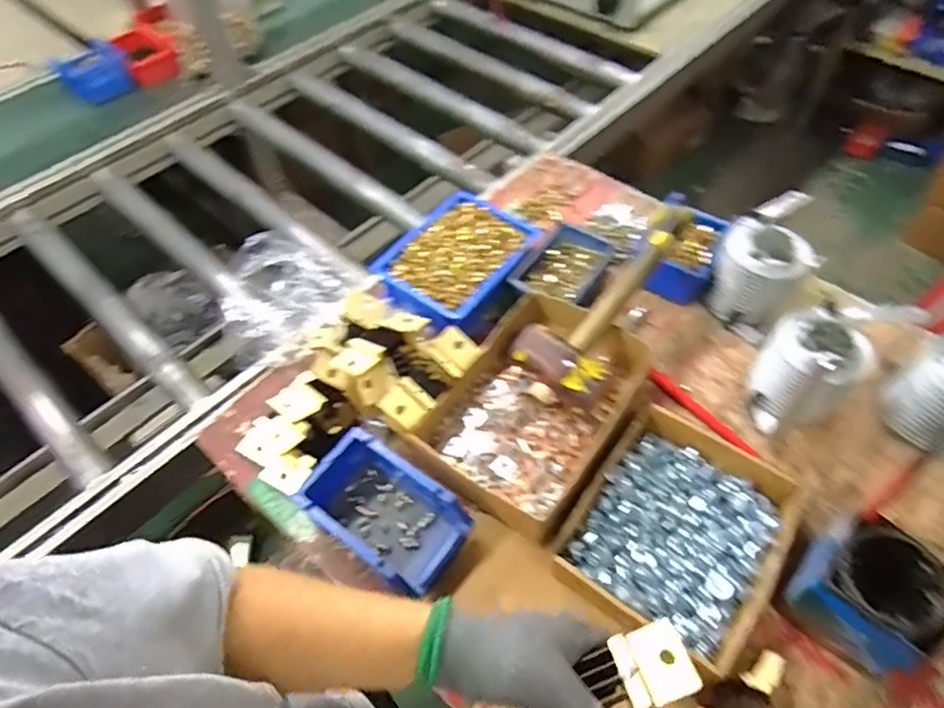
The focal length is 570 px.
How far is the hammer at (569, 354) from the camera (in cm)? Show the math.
Edges: (665, 204), (559, 402)
Real span parallel to the image plane ≈ 26.3 cm
Apparent span = √((665 - 559)² + (402 - 204)²) = 225 px
Distance = focal length · real span / apparent span = 570 · 26.3 / 225 = 66.6 cm
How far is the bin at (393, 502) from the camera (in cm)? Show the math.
Edges: (320, 460), (451, 562)
Real span parallel to the image plane ≈ 17.4 cm
Apparent span = √((451 - 320)² + (562 - 460)²) = 166 px
Distance = focal length · real span / apparent span = 570 · 17.4 / 166 = 59.7 cm
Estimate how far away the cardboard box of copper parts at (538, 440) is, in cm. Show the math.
Edges: (587, 312), (463, 498)
Real span parallel to the image plane ≈ 26.5 cm
Apparent span = √((587 - 463)² + (498 - 312)²) = 224 px
Distance = focal length · real span / apparent span = 570 · 26.5 / 224 = 67.4 cm
